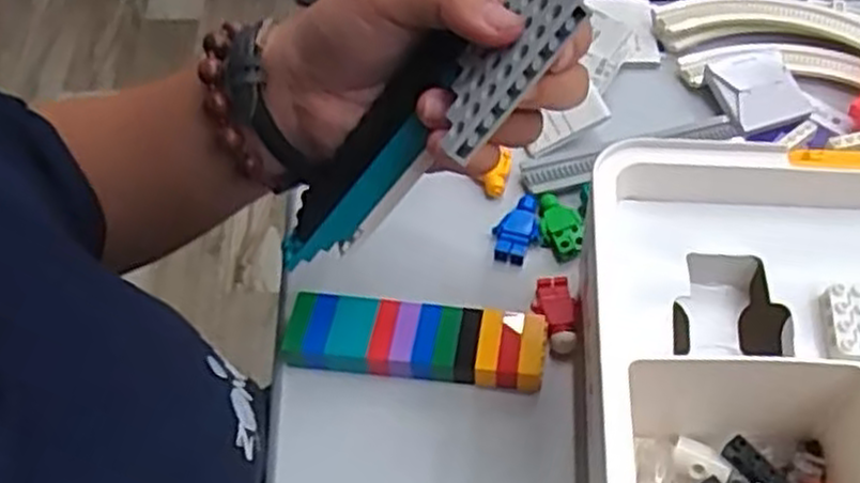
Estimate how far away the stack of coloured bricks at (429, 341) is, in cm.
37.6
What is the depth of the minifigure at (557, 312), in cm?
39.2
